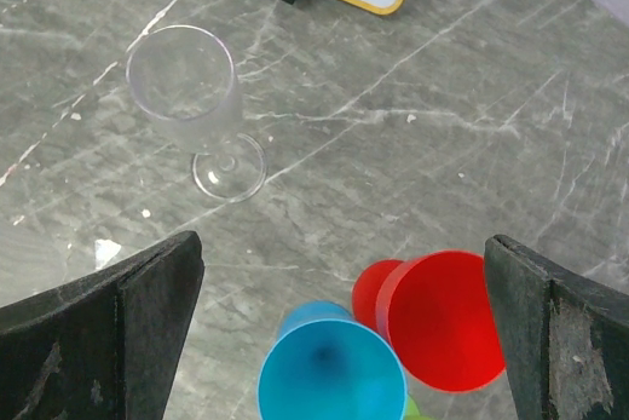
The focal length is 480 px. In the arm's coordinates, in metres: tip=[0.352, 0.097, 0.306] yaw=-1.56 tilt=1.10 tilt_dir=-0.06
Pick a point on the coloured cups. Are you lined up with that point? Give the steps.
Coloured cups: pixel (330, 393)
Spot straight below the gripper: (313, 269)
Offset right in the picture ≈ 0.011 m
Offset up in the picture ≈ -0.092 m
Picture right, in the arm's axes = (cos(yaw), sin(yaw)) = (cos(-1.56), sin(-1.56)) = (0.011, -1.000)
Picture up, in the arm's axes = (-sin(yaw), cos(yaw)) = (1.000, 0.011)
Move = offset right × picture right + offset up × picture up = 0.011 × (0.011, -1.000) + (-0.092) × (1.000, 0.011) = (-0.092, -0.012) m
New position = tip + move = (0.352, 0.097) + (-0.092, -0.012) = (0.260, 0.085) m
Distance to move = √((-0.092)² + (-0.012)²) = 0.093 m
Lined up (within 0.02 m)? 0.093 ≥ 0.02, so no
